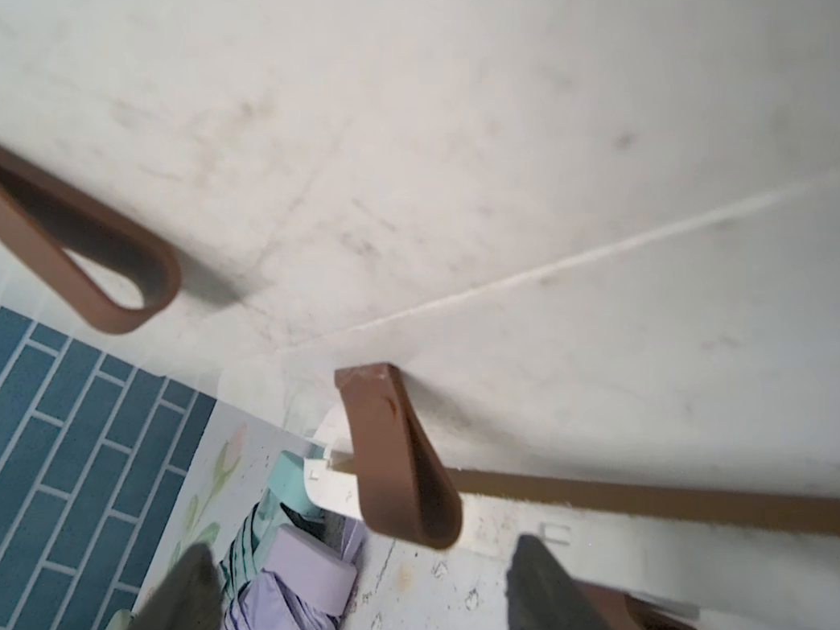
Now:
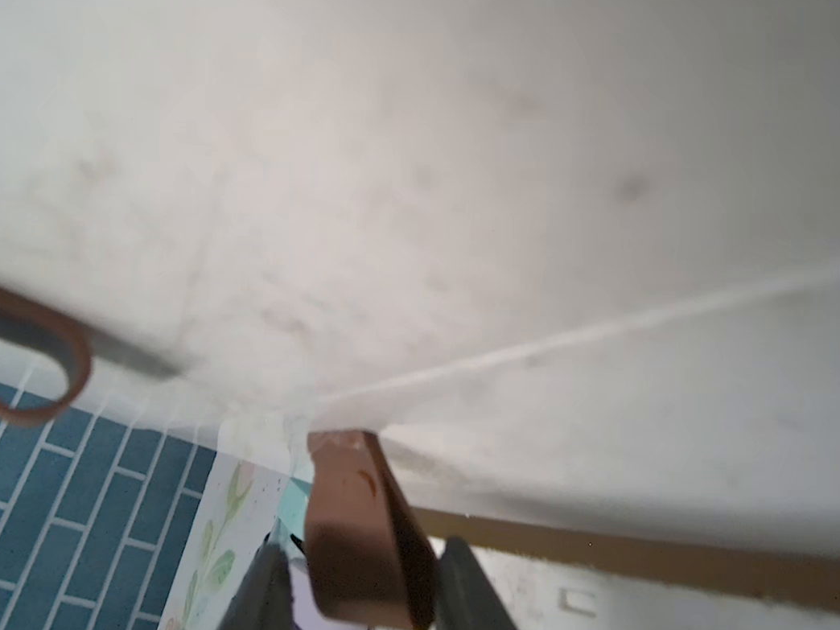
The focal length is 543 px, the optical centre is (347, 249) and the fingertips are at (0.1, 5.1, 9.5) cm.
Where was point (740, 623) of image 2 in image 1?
[693, 547]
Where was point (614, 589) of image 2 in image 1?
[586, 521]
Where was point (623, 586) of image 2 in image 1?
[593, 518]
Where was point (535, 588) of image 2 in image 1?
[517, 524]
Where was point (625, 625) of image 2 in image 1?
[593, 550]
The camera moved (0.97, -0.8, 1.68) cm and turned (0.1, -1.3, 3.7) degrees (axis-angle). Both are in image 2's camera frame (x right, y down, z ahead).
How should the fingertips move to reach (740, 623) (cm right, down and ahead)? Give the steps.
Match in image 1: (693, 547)
Lens distortion: small
Corrected for the turn = (693, 547) rotated by (-0.1, 1.3, -3.7) degrees = (730, 529)
Parallax in y = 529 - 623 = -94 px
Pixels from centre = 529 - 249 = 280 px
Depth = (focal length * move down - pixels from centre * move ahead) / parallax = (543 * (-0.8) - 280 * 1.68) / (-94) = (-434.4 - 470.4) / (-94) = -904.8 / (-94) = 9.6 cm
Right of the camera ~ 7.0 cm
Down from the camera ~ 6.2 cm
From the fingertips = (right, down, depth) - fingertips = (7.0, 6.2, 9.6) - (0.1, 5.1, 9.5) = (6.9, 1.1, 0.1) cm
Would closing now pinch that exact spot? no
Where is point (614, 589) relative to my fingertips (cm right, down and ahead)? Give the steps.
Match in image 1: (586, 521)
Lens distortion: small
Corrected for the turn = (586, 521) rotated by (-0.1, 1.3, -3.7) degrees = (618, 509)
Parallax in y = 509 - 589 = -80 px
Pixels from centre = 509 - 249 = 260 px
Depth = (focal length * move down - pixels from centre * move ahead) / parallax = (543 * (-0.8) - 260 * 1.68) / (-80) = (-434.4 - 436.8) / (-80) = -871.2 / (-80) = 10.9 cm
Right of the camera ~ 5.3 cm
Down from the camera ~ 6.3 cm
From the fingertips = (right, down, depth) - fingertips = (5.3, 6.3, 10.9) - (0.1, 5.1, 9.5) = (5.2, 1.2, 1.4) cm
Would closing now pinch that exact spot? no
